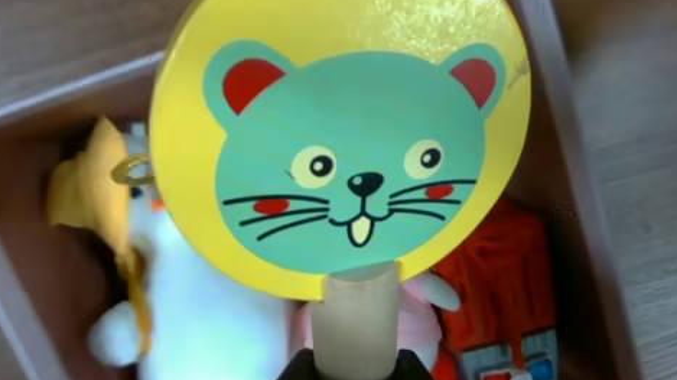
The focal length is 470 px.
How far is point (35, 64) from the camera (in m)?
0.213
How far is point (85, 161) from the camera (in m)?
0.178
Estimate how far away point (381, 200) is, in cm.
7.4
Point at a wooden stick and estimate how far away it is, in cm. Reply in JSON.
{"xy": [354, 318], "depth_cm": 7.8}
